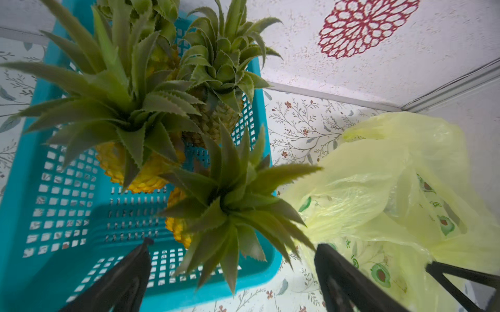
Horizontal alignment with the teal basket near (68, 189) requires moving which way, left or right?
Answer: left
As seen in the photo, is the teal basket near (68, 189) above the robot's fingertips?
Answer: yes
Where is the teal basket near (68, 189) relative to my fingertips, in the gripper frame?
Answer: left: 194 mm, then down: 36 mm, then forward: 99 mm
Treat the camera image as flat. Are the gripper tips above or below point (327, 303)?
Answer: above
